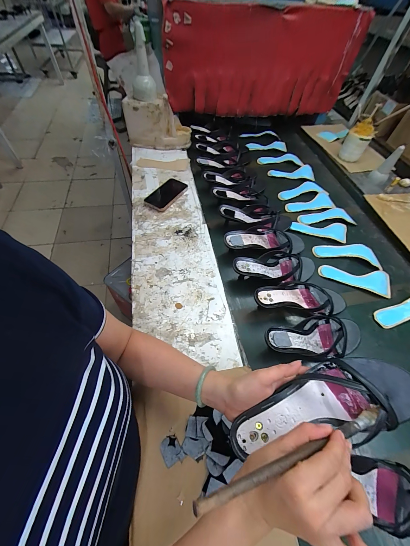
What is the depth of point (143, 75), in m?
0.719
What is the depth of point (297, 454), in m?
0.221
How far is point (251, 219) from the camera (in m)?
0.694
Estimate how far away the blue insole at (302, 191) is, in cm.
87.5
